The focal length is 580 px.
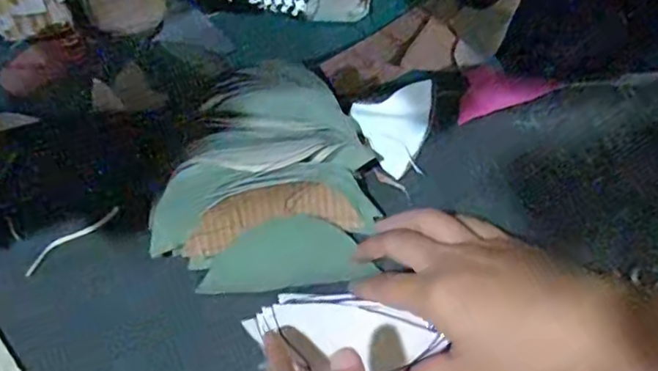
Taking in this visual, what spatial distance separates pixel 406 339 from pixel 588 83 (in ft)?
0.827

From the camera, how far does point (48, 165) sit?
42.8 cm

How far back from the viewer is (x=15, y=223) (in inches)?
15.66

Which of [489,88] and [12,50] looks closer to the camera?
[489,88]

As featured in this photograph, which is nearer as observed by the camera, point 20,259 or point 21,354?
point 21,354

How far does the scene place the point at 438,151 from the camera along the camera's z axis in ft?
1.355

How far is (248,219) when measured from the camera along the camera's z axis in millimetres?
359

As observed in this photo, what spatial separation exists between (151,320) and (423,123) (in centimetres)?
23.0

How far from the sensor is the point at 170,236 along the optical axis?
0.364 meters

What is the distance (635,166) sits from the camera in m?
0.388

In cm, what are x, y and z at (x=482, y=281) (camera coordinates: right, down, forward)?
(6.9, 4.3, 26.0)

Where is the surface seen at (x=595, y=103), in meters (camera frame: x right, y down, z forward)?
(0.196, -0.061, 0.424)

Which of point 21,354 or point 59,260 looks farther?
point 59,260

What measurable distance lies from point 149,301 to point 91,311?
0.036 meters

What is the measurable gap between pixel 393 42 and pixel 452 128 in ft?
0.393

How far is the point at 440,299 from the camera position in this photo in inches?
10.53

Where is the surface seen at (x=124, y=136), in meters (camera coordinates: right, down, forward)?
(-0.160, -0.038, 0.449)

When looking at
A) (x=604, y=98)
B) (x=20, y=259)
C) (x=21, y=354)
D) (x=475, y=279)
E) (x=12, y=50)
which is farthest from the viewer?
(x=12, y=50)

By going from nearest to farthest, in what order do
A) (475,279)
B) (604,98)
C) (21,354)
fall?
(475,279)
(21,354)
(604,98)

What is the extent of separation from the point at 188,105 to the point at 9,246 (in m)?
0.166

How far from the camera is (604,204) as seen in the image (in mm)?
380

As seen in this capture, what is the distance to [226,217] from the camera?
1.167 feet

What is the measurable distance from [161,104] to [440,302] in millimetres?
301
